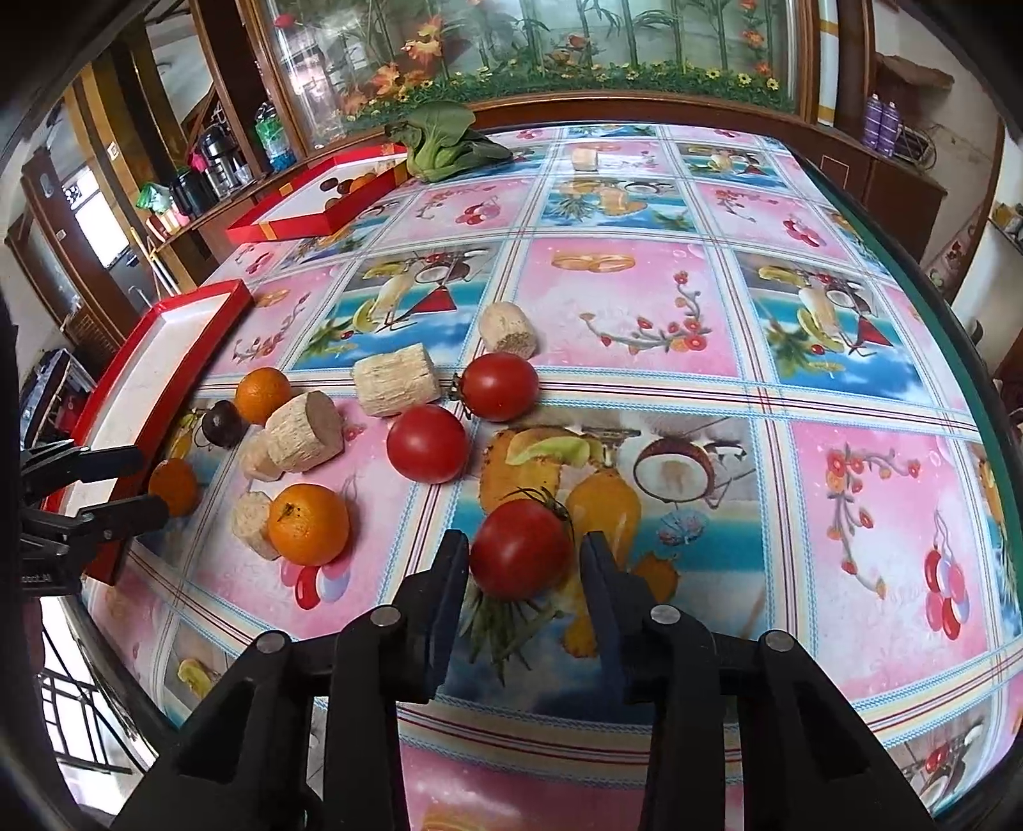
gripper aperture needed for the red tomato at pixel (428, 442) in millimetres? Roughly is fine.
33

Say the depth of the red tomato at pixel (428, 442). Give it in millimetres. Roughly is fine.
144

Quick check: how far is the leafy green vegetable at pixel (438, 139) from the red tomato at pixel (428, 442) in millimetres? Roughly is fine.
398

